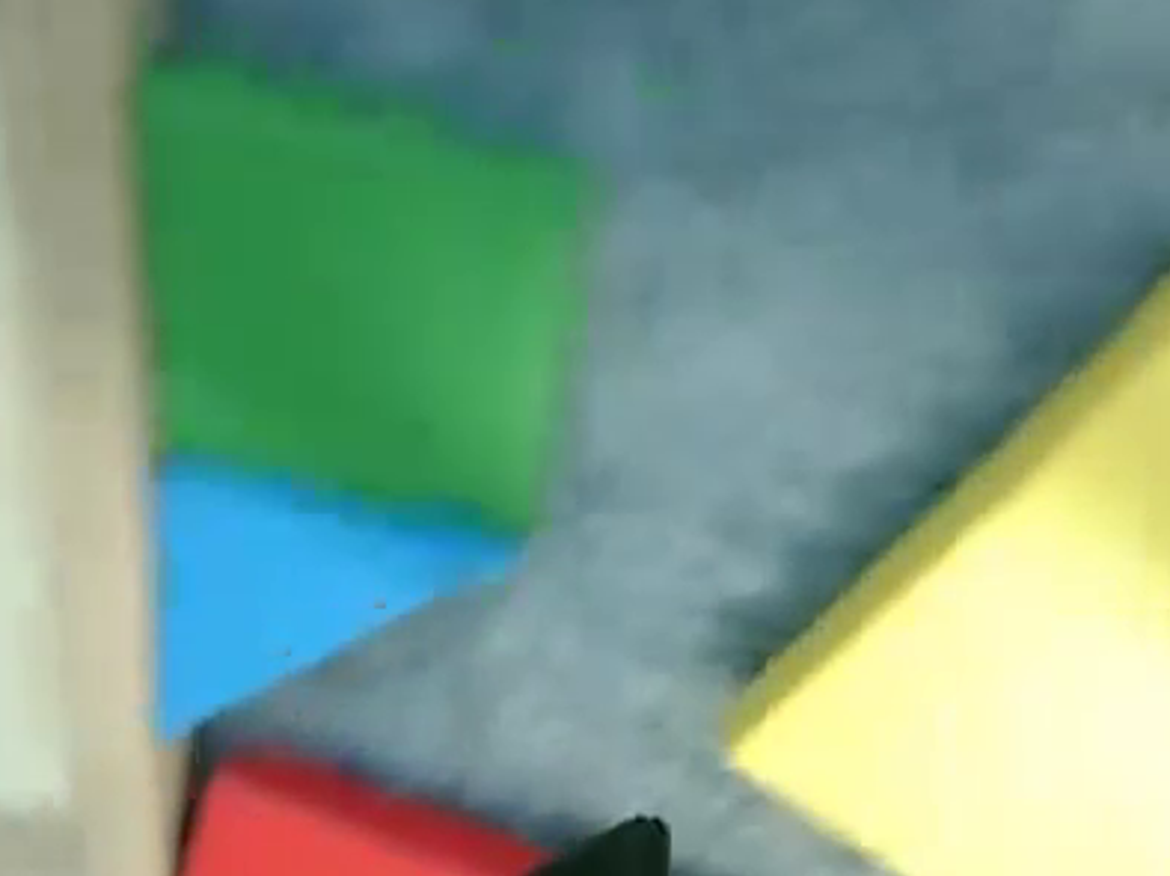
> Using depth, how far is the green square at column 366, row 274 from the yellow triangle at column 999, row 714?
71 mm
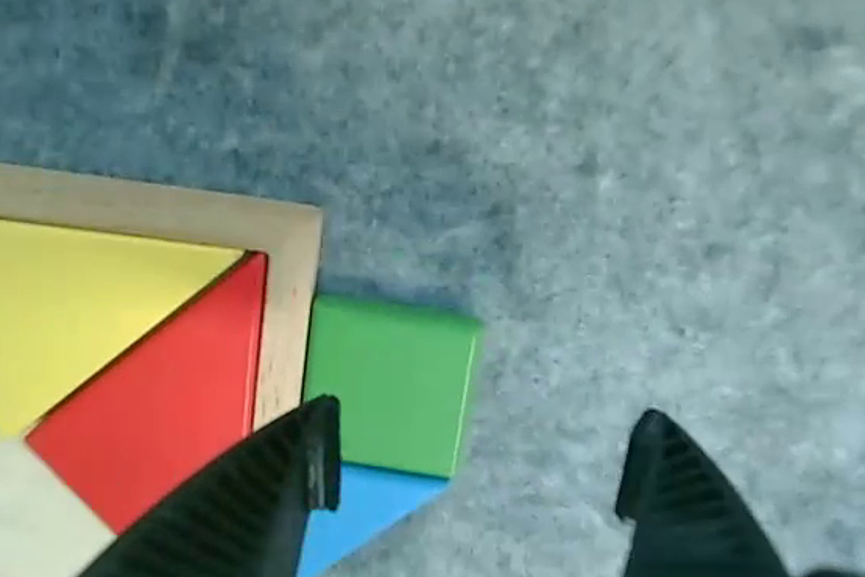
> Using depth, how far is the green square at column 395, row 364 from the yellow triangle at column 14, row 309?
80 mm
